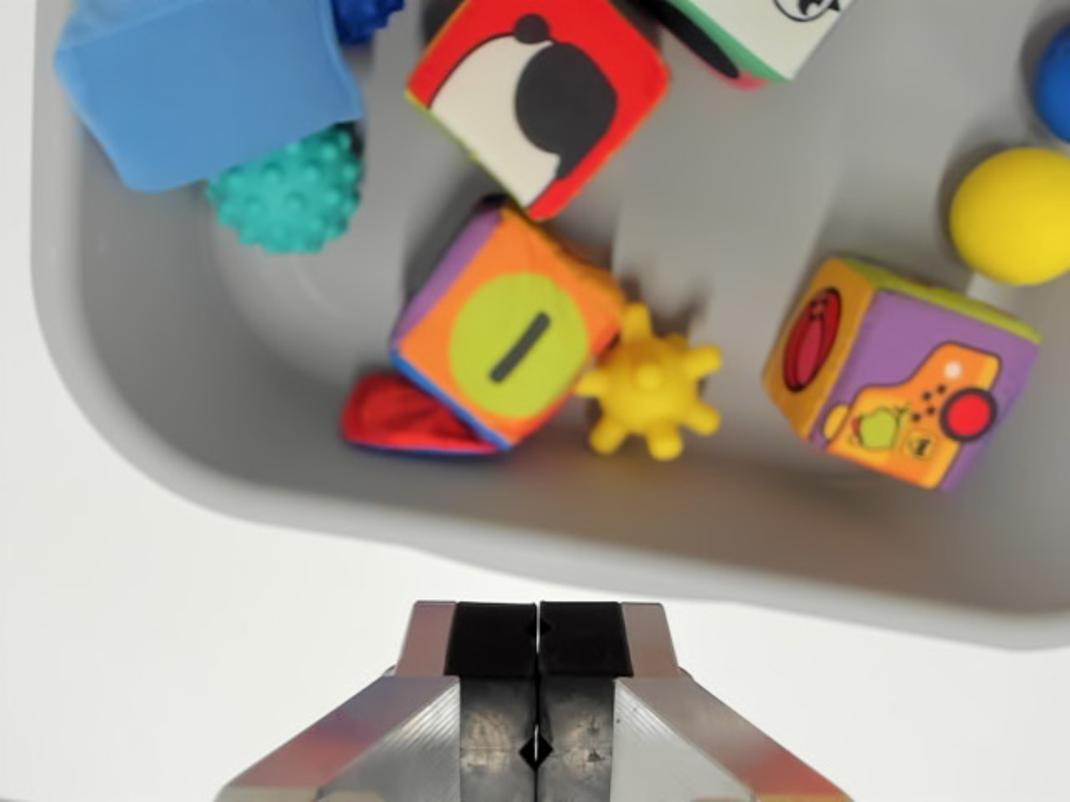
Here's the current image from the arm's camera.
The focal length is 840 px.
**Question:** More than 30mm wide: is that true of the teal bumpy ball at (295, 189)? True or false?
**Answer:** True

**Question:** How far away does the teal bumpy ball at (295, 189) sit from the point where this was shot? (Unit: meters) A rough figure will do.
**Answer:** I'd estimate 0.36m.

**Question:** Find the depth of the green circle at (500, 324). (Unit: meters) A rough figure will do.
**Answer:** The camera is 0.37m from the green circle at (500, 324).

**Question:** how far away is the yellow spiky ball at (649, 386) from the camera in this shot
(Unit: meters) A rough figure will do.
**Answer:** About 0.38m.

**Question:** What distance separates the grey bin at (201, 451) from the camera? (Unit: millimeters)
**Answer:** It's roughly 357mm from the lens.

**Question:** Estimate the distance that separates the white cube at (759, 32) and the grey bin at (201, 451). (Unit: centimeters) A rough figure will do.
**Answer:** Around 28cm, point to point.

